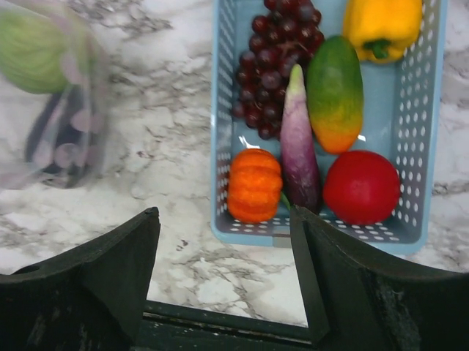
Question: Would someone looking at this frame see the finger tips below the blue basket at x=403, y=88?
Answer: Yes

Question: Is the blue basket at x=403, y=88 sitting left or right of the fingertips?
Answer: Right

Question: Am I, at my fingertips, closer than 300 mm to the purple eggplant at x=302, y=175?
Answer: Yes

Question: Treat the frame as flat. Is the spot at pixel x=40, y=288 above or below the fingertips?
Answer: Below

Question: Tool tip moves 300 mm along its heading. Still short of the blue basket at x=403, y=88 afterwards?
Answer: No

